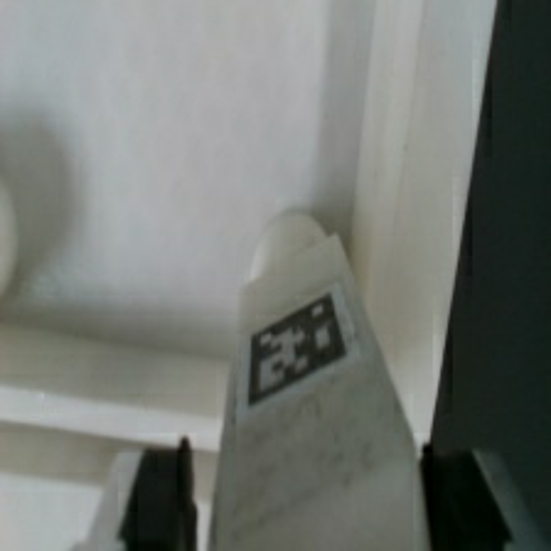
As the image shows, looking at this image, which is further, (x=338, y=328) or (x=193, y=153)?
(x=193, y=153)

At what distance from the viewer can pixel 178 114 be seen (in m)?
0.133

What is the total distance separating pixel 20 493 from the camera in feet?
0.449

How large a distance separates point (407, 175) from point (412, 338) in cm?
2.9

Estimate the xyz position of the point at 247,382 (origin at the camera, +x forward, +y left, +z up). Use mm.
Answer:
(80, 7, -13)

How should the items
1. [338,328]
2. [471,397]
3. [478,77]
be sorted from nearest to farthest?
1. [338,328]
2. [478,77]
3. [471,397]

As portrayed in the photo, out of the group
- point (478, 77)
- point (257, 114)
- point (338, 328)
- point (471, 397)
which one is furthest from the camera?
point (471, 397)

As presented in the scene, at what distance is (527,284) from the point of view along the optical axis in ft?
0.493

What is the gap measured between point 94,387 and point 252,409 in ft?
0.240

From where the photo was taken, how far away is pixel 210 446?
122 mm

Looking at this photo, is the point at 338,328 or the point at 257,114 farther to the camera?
the point at 257,114

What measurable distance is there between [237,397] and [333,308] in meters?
0.025

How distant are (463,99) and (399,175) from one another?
0.021 m

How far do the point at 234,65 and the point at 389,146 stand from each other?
5.4 cm

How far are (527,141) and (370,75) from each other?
6.2 centimetres

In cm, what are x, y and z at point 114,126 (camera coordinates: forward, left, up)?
(13.2, 5.6, 2.8)

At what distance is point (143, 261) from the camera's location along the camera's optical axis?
0.139m

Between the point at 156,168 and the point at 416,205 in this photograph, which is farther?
the point at 156,168

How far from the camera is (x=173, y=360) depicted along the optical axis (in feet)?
0.461

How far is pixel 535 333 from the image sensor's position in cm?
15.4

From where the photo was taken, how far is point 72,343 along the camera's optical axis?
0.137 m

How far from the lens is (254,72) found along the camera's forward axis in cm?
13.2

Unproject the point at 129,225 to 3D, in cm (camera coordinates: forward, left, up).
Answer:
(13.7, 5.3, 0.9)
